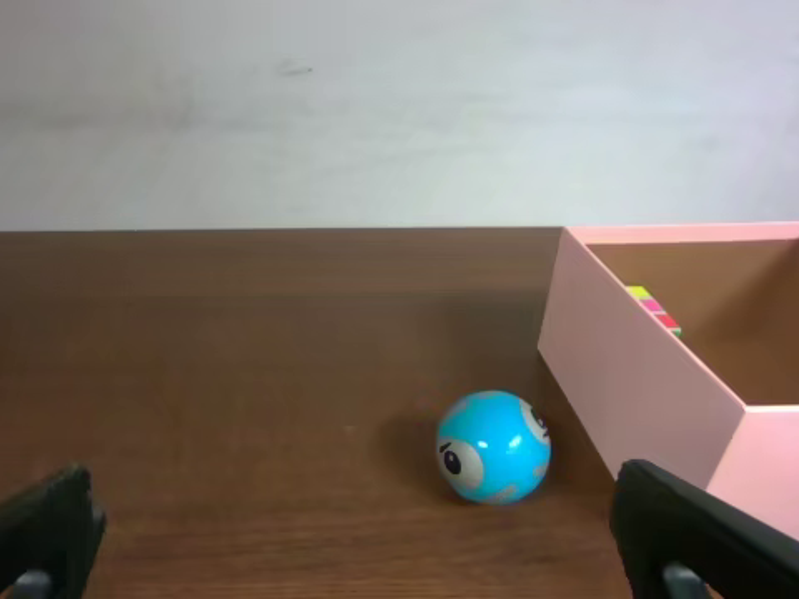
Which is closer to the gripper's fingertips, the blue ball near (493, 446) or the container near (641, 376)?

If you compare the blue ball near (493, 446) and the container near (641, 376), the one nearest the gripper jaws is the blue ball.

